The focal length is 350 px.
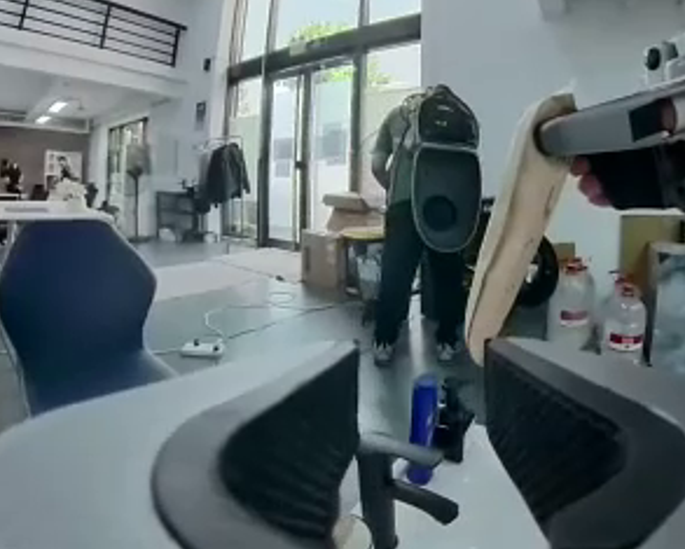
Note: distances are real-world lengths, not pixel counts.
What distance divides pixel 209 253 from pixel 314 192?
1.597 m

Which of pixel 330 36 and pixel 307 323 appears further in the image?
pixel 330 36

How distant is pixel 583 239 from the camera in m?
2.358

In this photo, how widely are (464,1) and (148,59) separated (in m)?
5.160

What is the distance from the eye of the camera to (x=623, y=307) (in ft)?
5.676

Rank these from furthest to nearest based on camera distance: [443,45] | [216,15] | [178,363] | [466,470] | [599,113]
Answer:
[216,15] → [443,45] → [178,363] → [466,470] → [599,113]

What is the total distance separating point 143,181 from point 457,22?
5.273 m

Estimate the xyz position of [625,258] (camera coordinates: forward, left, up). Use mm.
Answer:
(2143, -2077, -3)

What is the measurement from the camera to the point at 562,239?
8.082 ft

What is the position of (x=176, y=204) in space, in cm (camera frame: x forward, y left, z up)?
(544.6, 265.8, 99.3)

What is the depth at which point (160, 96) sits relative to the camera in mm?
5445

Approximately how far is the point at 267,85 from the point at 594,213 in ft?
14.208

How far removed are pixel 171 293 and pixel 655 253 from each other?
3.646 metres

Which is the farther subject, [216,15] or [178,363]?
[216,15]

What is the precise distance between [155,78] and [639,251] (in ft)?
22.551

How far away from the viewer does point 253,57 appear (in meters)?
4.584

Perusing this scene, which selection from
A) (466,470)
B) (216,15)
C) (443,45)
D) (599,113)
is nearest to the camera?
(599,113)

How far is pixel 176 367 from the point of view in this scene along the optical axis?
1861mm

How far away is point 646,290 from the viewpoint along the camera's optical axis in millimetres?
1932

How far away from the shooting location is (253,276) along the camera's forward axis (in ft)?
11.871

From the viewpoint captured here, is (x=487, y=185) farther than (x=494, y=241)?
Yes

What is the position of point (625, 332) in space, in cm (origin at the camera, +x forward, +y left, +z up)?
(171.2, -160.2, -44.9)

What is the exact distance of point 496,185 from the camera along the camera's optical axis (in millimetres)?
2709
